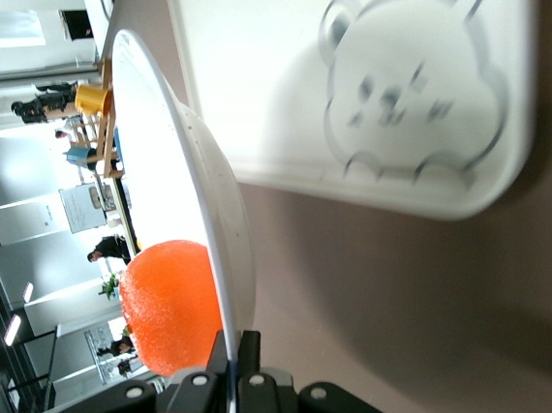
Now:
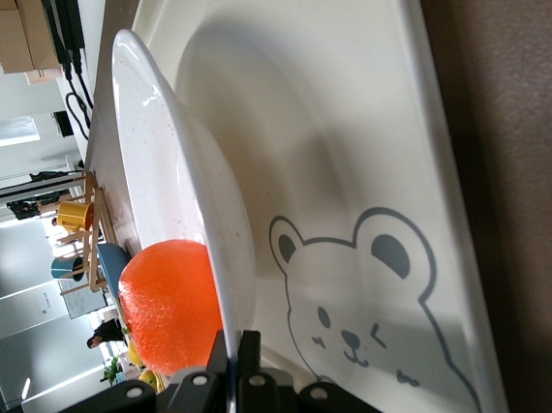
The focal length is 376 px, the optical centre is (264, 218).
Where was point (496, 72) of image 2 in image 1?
out of view
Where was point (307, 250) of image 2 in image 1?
[359, 24]
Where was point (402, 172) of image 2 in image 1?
out of view
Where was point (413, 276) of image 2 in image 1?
out of view
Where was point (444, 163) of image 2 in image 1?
out of view
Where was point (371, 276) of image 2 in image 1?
[422, 15]
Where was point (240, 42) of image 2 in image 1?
out of view
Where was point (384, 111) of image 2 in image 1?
out of view
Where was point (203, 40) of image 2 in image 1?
out of view
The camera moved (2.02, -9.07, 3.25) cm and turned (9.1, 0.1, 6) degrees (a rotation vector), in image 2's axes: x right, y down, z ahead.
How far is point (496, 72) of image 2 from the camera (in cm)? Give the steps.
Match in image 1: out of view, so can't triangulate
Depth by eye ≈ 8.8 cm
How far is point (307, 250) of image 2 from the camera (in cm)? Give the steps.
Match in image 1: (359, 24)
Lens distortion: small
Corrected for the turn = (359, 24) rotated by (-9.1, -0.1, -6) degrees = (336, 86)
Parallax in y = 86 − 250 = -164 px
Pixels from centre = 86 − 218 = -132 px
Depth = (focal length × move down − pixels from centre × move ahead) ÷ parallax = (376 × (-9.07) − (-132) × 3.25) ÷ (-164) = (-3410.32 − (-429)) ÷ (-164) = -2981.32 ÷ (-164) = 18.2 cm
